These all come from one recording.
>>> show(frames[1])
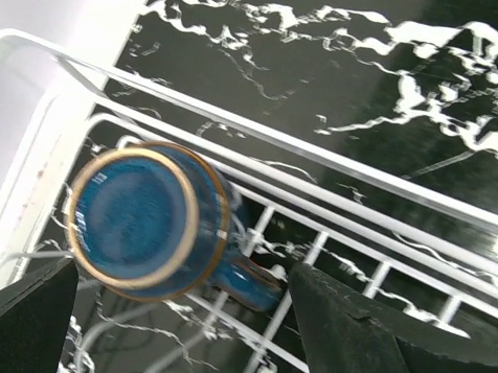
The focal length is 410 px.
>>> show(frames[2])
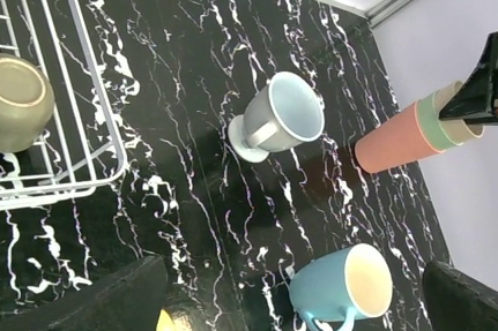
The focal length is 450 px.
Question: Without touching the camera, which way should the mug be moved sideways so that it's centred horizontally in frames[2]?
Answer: Left.

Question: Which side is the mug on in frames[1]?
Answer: Left.

